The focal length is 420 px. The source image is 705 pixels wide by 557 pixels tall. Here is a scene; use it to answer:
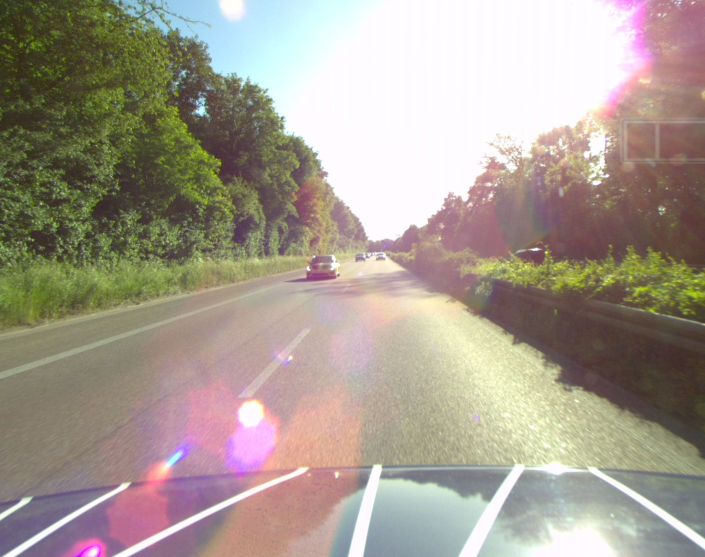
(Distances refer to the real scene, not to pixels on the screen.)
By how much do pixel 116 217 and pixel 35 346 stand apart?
38.6 ft

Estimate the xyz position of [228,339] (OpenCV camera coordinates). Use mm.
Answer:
(-2431, 1202, 8652)

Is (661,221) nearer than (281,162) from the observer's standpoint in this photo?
Yes

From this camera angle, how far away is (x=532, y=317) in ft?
26.4

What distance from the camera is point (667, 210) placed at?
31.0 meters

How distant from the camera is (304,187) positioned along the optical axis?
56.3 metres

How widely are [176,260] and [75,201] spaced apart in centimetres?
820

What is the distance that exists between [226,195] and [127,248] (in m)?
13.9

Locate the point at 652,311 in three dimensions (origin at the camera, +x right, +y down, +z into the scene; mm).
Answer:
(3792, 410, 5092)

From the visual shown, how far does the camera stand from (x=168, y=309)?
45.9 ft

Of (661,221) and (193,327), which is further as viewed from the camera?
(661,221)

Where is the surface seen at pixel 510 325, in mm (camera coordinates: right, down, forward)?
(3378, 975, 8772)

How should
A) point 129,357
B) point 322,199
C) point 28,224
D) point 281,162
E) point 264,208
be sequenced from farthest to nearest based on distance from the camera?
point 322,199 → point 264,208 → point 281,162 → point 28,224 → point 129,357

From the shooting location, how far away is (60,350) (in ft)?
27.3

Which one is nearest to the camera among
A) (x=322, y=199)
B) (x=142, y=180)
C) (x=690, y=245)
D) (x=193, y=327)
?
(x=193, y=327)

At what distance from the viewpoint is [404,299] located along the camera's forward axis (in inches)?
560

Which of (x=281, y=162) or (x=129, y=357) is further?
(x=281, y=162)

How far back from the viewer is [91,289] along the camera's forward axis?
1297cm

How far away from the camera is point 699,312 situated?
13.9ft

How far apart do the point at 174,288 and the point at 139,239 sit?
18.4 ft

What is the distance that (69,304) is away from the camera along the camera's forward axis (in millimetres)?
11811

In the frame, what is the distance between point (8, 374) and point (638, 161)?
21.2 meters

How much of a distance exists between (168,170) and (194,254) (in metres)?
5.32
